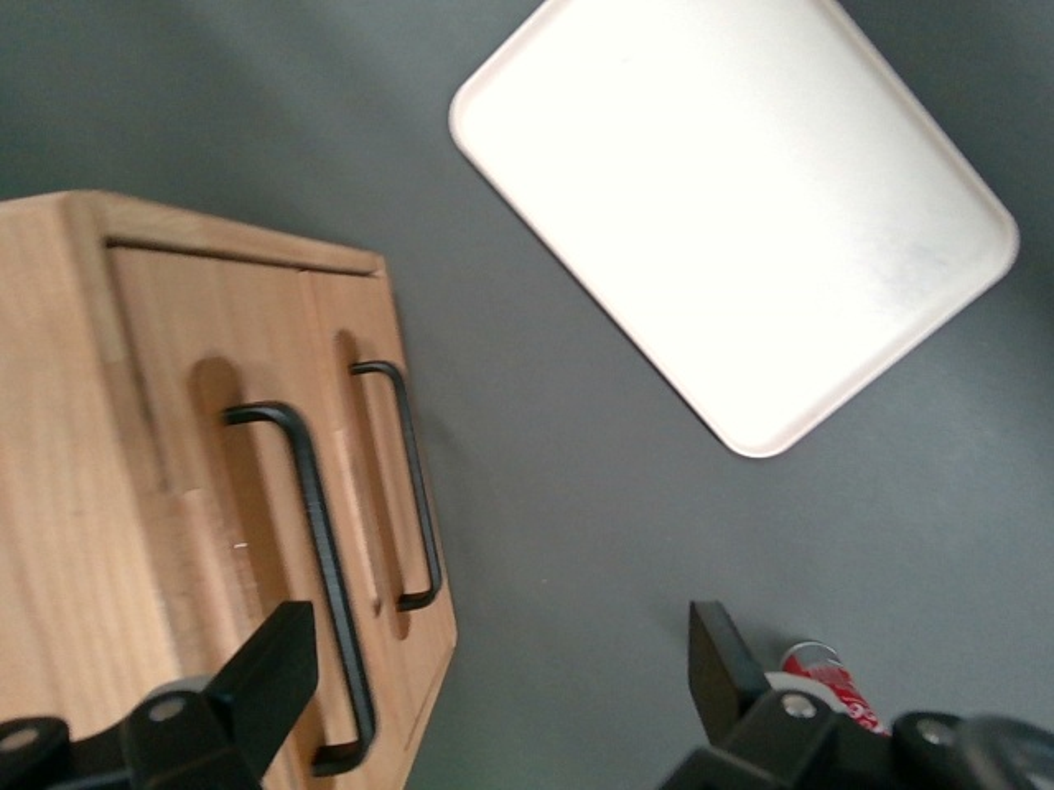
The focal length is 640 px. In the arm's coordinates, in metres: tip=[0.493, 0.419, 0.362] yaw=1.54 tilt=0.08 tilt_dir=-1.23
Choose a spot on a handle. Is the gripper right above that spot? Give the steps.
Handle: at (335, 757)
Where the gripper would land: (558, 387)
Error right in the picture ≈ -0.091 m
Error up in the picture ≈ -0.127 m
Picture right, in the arm's axes = (cos(yaw), sin(yaw)) = (cos(1.54), sin(1.54)) = (0.031, 1.000)
Picture up, in the arm's axes = (-sin(yaw), cos(yaw)) = (-1.000, 0.031)
Move = error right × picture right + error up × picture up = -0.091 × (0.031, 1.000) + (-0.127) × (-1.000, 0.031) = (0.124, -0.095) m
Target = tip + move = (0.493, 0.419) + (0.124, -0.095) = (0.617, 0.324) m
Length of the move = √(0.124² + (-0.095)²) = 0.156 m
Lined up (within 0.02 m)? 0.156 ≥ 0.02, so no
